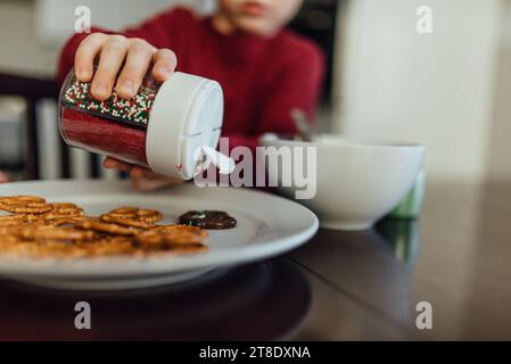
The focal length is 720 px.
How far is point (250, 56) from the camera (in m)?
0.935
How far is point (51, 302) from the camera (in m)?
0.405
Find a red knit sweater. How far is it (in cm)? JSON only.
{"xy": [236, 69], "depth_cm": 93.2}
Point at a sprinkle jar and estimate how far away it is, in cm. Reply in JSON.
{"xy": [146, 122], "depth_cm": 47.1}
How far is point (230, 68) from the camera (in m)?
0.929
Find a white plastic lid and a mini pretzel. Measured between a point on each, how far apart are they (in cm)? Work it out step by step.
White plastic lid: at (183, 124), depth: about 46.3 cm
Mini pretzel: at (172, 236), depth: about 43.5 cm
Offset across the image: about 7.0 cm
Depth offset = 46.3 - 43.5 = 2.8 cm
Distance = sqrt(offset across the image^2 + depth offset^2) = sqrt(7.0^2 + 2.8^2) = 7.5 cm
